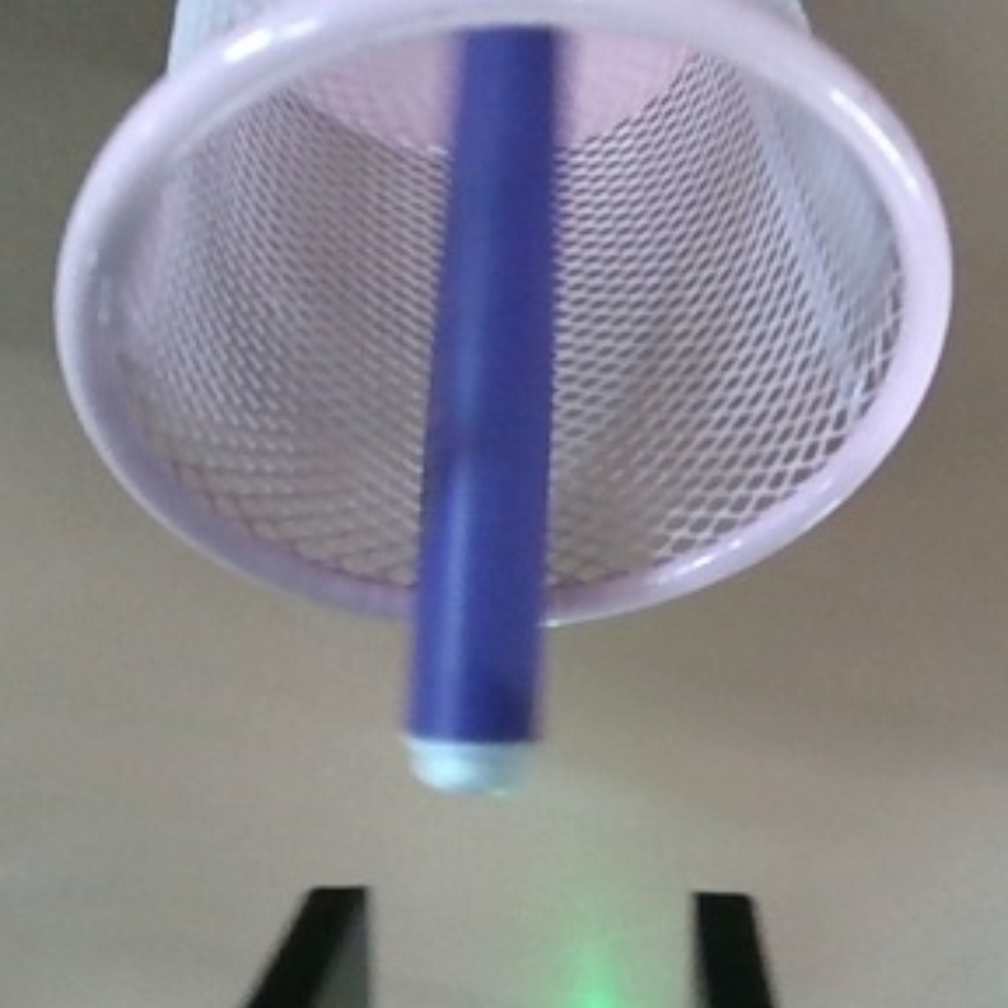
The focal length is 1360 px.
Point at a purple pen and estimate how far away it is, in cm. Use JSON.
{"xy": [488, 390], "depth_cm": 14.1}
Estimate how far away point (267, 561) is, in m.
0.153
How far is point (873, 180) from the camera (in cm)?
13.2
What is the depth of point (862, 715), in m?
0.393
